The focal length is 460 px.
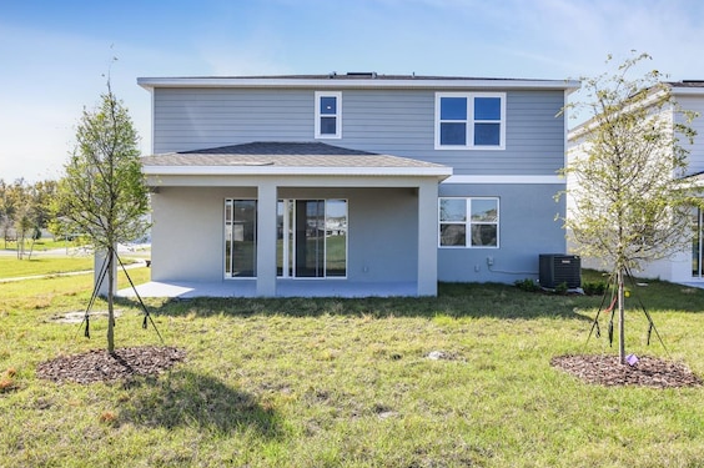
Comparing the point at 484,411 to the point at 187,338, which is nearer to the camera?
the point at 484,411

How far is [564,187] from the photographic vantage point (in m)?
14.1

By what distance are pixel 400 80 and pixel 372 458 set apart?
11428mm

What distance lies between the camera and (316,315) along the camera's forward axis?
9.01 metres

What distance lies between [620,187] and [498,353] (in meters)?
2.67

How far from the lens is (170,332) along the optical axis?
24.8ft

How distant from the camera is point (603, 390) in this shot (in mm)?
4927

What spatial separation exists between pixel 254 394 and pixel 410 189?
9.39 metres

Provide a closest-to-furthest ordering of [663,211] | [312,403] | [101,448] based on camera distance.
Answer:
[101,448]
[312,403]
[663,211]

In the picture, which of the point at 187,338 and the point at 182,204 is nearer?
the point at 187,338

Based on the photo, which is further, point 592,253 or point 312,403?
point 592,253

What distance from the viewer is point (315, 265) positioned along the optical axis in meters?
13.8

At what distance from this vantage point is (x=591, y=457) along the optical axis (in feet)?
11.5

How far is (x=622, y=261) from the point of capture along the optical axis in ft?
18.9

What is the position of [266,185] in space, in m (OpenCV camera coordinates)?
(-1.98, -1.13, 10.77)

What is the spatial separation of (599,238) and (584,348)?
168 cm

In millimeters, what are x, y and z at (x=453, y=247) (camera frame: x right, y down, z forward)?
(3046, 410, 13693)

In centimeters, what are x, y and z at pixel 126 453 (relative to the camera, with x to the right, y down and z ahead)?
(-176, 172, 365)

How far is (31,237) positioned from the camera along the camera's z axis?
30.4 m

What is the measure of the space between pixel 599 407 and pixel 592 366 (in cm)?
140

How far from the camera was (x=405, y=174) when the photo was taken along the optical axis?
10538mm

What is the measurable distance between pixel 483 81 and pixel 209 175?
8073 mm

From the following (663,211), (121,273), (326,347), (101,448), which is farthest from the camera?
(121,273)
